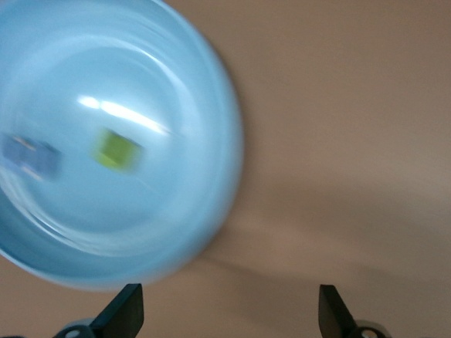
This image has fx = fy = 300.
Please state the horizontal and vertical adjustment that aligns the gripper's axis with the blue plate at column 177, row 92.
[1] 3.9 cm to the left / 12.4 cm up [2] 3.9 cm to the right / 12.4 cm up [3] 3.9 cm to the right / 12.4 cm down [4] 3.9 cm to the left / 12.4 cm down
1
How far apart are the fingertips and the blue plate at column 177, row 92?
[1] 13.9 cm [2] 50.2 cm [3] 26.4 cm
1
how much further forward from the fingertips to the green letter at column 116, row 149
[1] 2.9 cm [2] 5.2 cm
2
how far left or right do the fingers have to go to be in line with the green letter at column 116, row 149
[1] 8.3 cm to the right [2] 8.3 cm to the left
2
